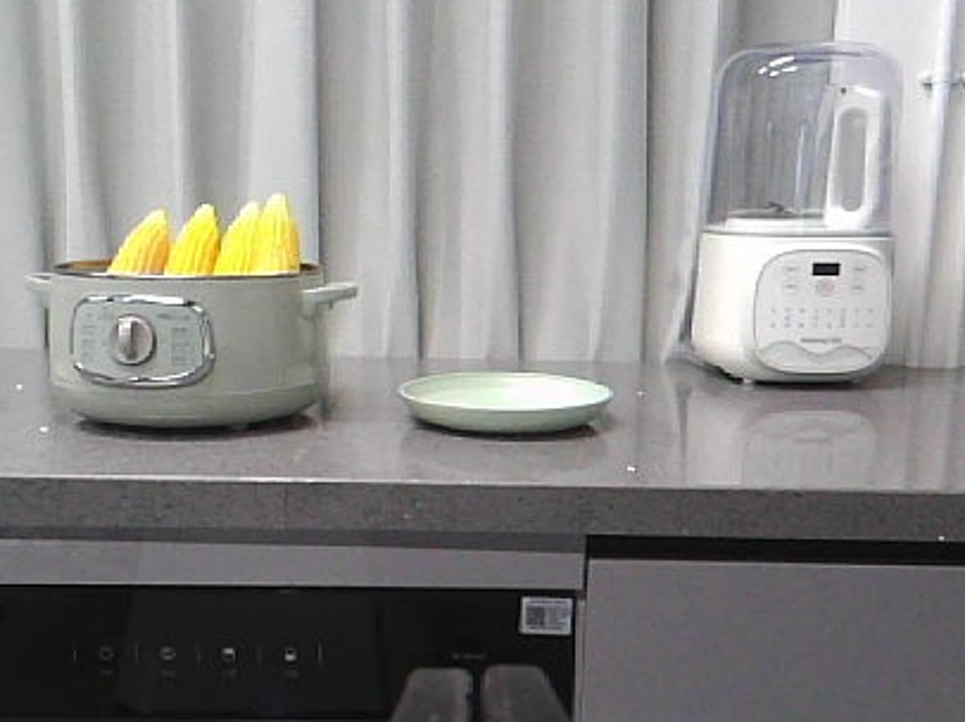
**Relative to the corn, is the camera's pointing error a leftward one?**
No

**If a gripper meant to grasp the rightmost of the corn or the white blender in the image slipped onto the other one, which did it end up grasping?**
The corn

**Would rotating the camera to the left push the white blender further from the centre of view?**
Yes

